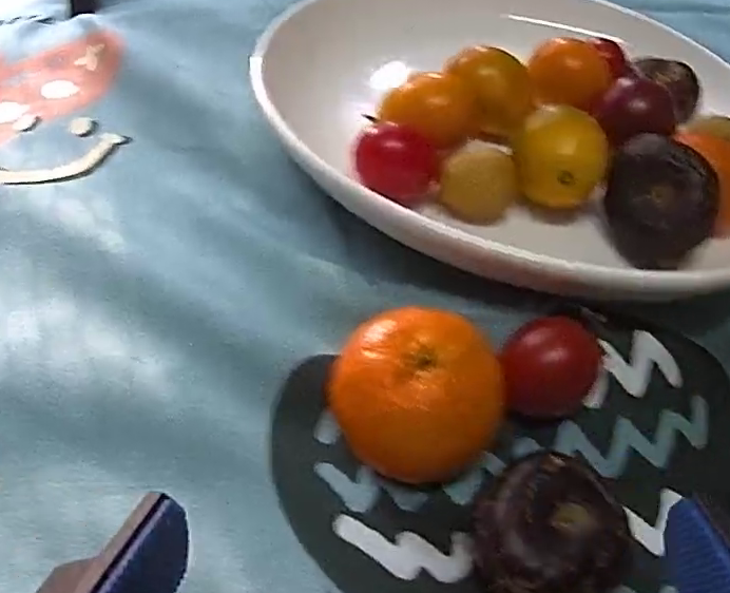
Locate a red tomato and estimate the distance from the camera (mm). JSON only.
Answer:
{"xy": [552, 364], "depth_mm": 172}

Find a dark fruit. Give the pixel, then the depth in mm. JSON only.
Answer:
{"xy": [552, 543], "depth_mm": 141}

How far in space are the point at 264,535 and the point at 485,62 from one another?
20.0 centimetres

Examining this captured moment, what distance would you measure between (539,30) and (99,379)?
30.1cm

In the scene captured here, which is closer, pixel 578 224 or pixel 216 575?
pixel 216 575

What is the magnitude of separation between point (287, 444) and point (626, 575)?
10.0cm

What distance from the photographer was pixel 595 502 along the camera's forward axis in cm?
14.9

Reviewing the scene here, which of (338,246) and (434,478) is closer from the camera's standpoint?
(434,478)

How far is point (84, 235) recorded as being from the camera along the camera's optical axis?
225 mm

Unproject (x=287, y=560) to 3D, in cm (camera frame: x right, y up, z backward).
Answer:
(-2.1, -6.7, -15.5)

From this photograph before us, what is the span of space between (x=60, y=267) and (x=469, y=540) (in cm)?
16.4

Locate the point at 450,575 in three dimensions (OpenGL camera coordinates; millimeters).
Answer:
(21, -71, -153)

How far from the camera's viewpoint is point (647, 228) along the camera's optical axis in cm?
21.2

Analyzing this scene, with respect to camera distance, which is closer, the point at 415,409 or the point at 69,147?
the point at 415,409

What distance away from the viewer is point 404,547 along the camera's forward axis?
0.16m

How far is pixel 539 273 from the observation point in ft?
0.59

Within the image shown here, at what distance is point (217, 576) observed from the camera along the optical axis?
150 mm

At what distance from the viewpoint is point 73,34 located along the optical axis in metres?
0.33

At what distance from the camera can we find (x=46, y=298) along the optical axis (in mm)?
204
